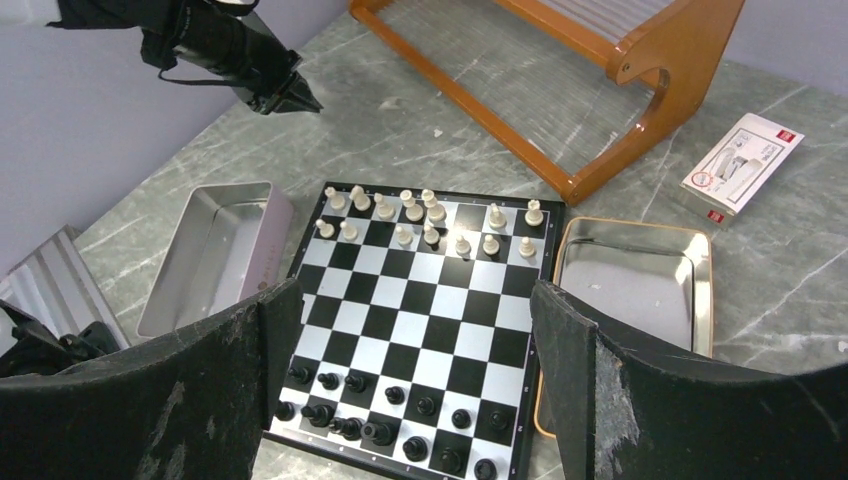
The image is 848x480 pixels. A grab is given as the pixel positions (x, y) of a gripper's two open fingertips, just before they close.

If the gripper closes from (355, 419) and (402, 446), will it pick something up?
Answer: No

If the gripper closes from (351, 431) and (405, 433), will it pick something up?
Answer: No

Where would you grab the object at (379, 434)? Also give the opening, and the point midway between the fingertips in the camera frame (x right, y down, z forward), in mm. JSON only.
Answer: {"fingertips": [[367, 418], [391, 451]], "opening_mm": 35, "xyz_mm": [-45, 166, 366]}

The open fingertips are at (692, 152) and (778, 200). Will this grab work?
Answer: Yes

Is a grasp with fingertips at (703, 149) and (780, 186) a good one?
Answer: Yes

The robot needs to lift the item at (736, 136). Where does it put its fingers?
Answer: [[696, 158], [771, 197]]

